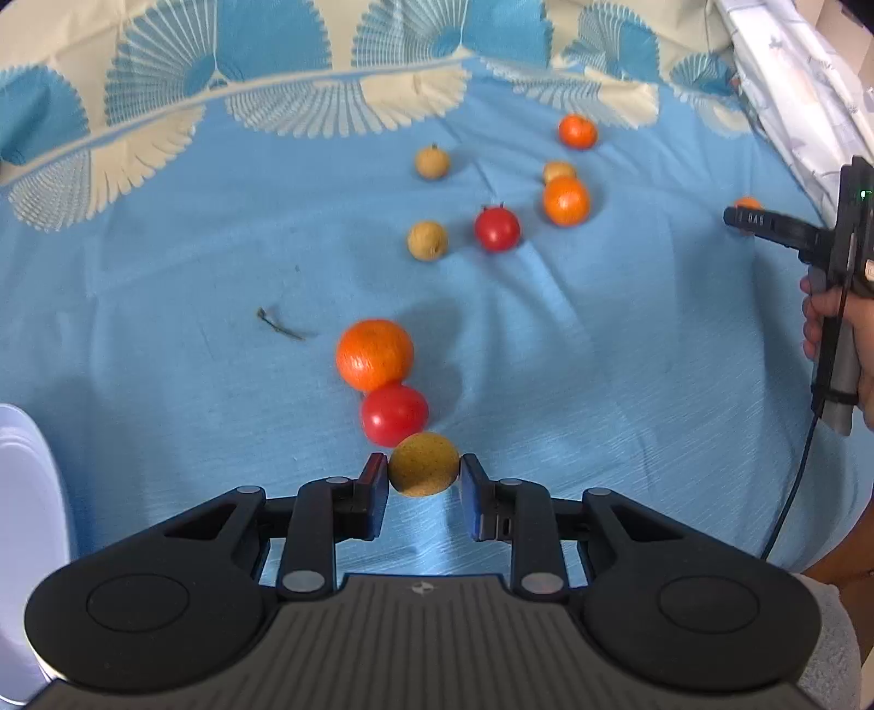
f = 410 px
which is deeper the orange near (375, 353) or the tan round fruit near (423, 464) the orange
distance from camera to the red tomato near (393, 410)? roughly 6.9 inches
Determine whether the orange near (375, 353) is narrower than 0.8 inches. no
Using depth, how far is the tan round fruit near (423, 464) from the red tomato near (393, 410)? roughly 1.7 inches
